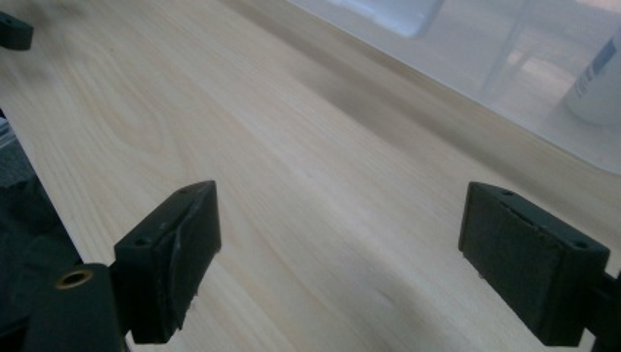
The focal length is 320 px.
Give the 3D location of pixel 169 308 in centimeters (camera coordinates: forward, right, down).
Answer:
(6.8, -3.0, 2.9)

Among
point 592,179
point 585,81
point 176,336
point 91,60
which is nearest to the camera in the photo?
point 176,336

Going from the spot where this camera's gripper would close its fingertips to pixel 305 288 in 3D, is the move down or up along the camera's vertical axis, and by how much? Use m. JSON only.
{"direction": "down", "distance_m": 0.043}

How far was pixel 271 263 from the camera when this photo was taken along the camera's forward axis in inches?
5.83

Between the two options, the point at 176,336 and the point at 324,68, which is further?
the point at 324,68

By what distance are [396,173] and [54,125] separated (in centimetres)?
22.1

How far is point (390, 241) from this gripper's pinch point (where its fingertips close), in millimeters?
52

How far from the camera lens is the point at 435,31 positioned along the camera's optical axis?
0.733ft

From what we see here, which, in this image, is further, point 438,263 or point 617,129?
point 617,129

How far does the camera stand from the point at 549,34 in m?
0.211

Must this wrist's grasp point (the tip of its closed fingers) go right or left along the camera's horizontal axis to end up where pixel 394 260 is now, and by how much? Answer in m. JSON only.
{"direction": "right", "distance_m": 0.030}

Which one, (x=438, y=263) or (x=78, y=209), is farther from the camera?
(x=78, y=209)

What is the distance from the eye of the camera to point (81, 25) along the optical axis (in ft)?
0.884

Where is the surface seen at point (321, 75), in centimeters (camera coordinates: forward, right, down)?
(21.0, 0.8, -6.6)

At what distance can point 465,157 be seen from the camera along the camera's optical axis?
16.9cm

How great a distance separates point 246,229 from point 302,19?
6.78 inches

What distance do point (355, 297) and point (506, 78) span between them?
162 mm

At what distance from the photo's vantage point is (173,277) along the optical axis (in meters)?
0.068

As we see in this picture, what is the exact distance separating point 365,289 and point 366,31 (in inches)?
7.07

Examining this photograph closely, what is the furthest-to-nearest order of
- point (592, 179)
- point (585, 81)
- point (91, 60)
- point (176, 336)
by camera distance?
point (91, 60) → point (585, 81) → point (592, 179) → point (176, 336)

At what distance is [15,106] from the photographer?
0.222 metres

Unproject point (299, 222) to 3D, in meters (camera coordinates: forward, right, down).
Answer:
(0.158, -0.005, 0.023)

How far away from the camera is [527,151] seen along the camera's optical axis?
167 mm

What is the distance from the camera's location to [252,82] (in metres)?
0.213

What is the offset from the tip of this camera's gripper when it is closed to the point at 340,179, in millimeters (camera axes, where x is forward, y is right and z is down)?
(56, 7, -4)

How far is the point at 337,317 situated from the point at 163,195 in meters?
0.110
